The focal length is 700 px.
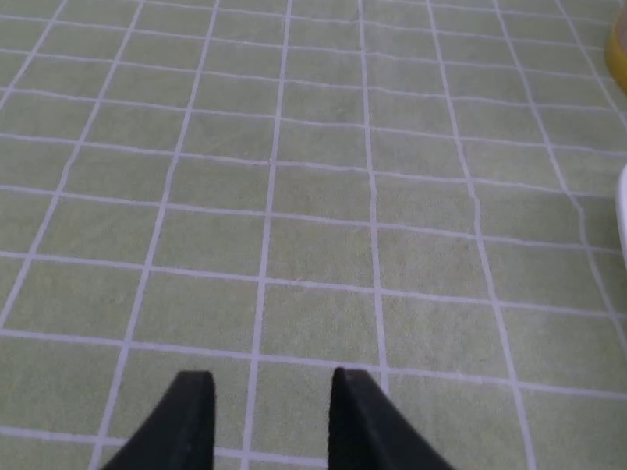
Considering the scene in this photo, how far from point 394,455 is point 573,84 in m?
0.413

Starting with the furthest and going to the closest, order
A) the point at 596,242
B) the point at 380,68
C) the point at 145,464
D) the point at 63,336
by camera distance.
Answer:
the point at 380,68 > the point at 596,242 > the point at 63,336 > the point at 145,464

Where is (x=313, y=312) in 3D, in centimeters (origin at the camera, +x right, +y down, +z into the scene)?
(0.0, 3.2, 29.1)

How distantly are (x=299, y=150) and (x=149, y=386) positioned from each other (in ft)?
0.534

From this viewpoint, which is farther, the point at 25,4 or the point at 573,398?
the point at 25,4

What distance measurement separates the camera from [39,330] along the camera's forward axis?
265mm

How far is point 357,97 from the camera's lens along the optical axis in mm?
415

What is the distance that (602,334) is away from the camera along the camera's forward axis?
0.303 meters

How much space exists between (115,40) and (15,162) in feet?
0.433

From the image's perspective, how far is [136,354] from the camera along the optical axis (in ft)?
0.864

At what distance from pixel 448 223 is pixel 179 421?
0.263m

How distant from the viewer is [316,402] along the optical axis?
0.852 ft

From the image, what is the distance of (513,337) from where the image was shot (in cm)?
29.5

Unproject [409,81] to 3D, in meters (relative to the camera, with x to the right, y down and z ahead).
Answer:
(0.058, -0.093, 0.436)

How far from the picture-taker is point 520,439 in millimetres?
261

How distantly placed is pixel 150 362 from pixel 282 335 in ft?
0.175

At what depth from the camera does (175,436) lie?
90 millimetres

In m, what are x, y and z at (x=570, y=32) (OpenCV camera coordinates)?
(0.176, -0.140, 0.508)

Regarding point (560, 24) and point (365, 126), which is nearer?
point (365, 126)

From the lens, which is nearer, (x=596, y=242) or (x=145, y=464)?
(x=145, y=464)

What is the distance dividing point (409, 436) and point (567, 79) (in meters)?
0.413

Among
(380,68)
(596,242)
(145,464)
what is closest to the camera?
(145,464)

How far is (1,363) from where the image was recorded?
0.251m
